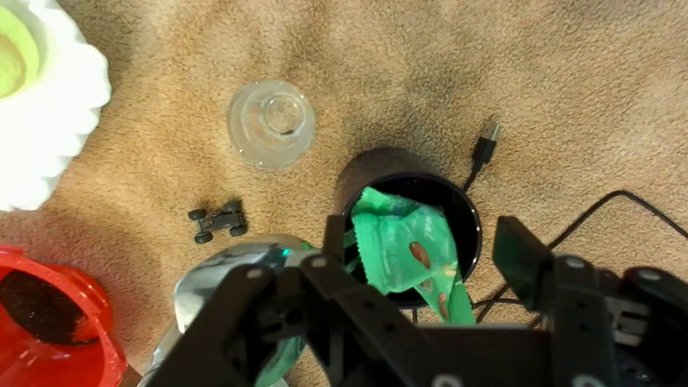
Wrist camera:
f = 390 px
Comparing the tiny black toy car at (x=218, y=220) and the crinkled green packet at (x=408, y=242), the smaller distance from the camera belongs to the crinkled green packet.
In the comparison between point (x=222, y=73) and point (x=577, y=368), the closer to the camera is point (x=577, y=368).
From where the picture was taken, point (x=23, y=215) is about twenty-nine centimetres away.
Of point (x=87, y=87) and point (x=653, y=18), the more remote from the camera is point (x=653, y=18).
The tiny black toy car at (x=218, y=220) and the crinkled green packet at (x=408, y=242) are sixteen centimetres apart.
